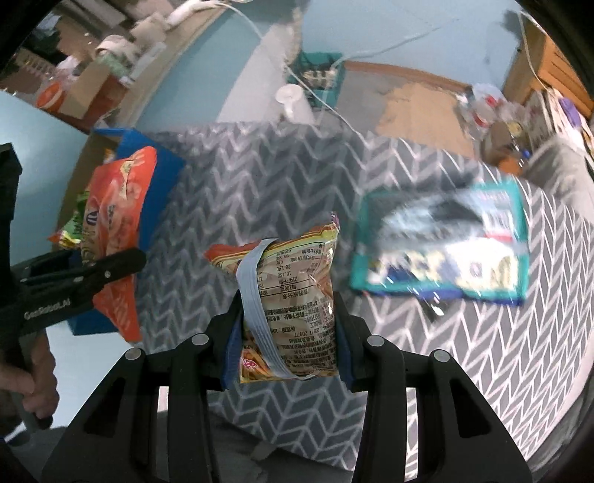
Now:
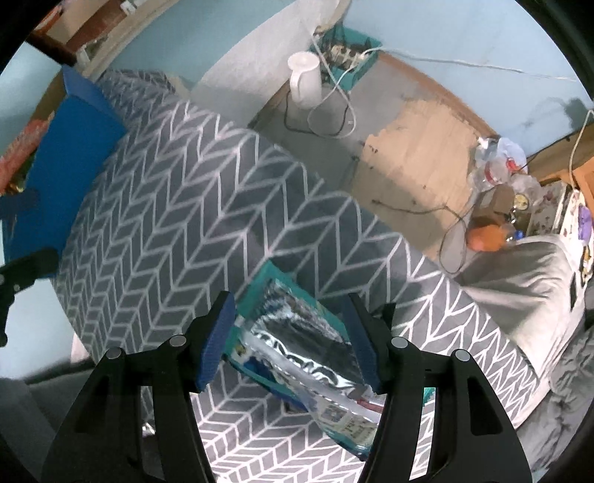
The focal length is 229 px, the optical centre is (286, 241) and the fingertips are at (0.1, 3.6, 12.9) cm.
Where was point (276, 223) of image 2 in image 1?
[355, 170]
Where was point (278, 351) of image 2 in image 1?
[411, 237]
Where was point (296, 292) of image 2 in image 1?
[400, 193]
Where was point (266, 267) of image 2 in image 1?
[365, 198]
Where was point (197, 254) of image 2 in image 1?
[302, 217]
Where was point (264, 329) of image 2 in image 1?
[392, 227]
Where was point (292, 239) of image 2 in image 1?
[371, 176]
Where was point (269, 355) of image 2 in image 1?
[404, 247]
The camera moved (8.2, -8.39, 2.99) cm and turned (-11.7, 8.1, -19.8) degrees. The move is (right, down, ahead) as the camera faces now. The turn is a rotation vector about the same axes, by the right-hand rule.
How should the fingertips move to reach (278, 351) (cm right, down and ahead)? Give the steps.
Match in image 1: (411, 237)
Lens distortion: large, but it mostly cancels out here
With the camera's turn undone = (411, 237) rotated by (11.7, -8.1, 19.8) degrees = (375, 227)
Parallax in y = 227 - 351 = -124 px
Pixels from centre = 227 - 241 = -14 px
Depth = (focal length * move down - pixels from centre * move ahead) / parallax = (229 * (-8.39) - (-14) * 2.99) / (-124) = (-1921.31 - (-41.86)) / (-124) = -1879.45 / (-124) = 15.2 cm
Right of the camera: about -0.6 cm
Down from the camera: about 7.9 cm
Offset = (right, down, depth) - fingertips = (-0.6, 7.9, 15.2) - (0.1, 3.6, 12.9) = (-0.7, 4.3, 2.3) cm
Between the fingers? no
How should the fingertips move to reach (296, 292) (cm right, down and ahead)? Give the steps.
Match in image 1: (400, 193)
Lens distortion: large, but it mostly cancels out here
With the camera's turn undone = (400, 193) rotated by (11.7, -8.1, 19.8) degrees = (384, 184)
Parallax in y = 184 - 292 = -108 px
Pixels from centre = 184 - 241 = -57 px
Depth = (focal length * move down - pixels from centre * move ahead) / parallax = (229 * (-8.39) - (-57) * 2.99) / (-108) = (-1921.31 - (-170.43)) / (-108) = -1750.88 / (-108) = 16.2 cm
Right of the camera = (x - centre x) * depth / focal length = (296 - 286) * 16.2 / 229 = 0.7 cm
Down from the camera = (y - centre y) * depth / focal length = (292 - 241) * 16.2 / 229 = 3.6 cm
Offset = (right, down, depth) - fingertips = (0.7, 3.6, 16.2) - (0.1, 3.6, 12.9) = (0.6, 0.0, 3.3) cm
Between the fingers? no
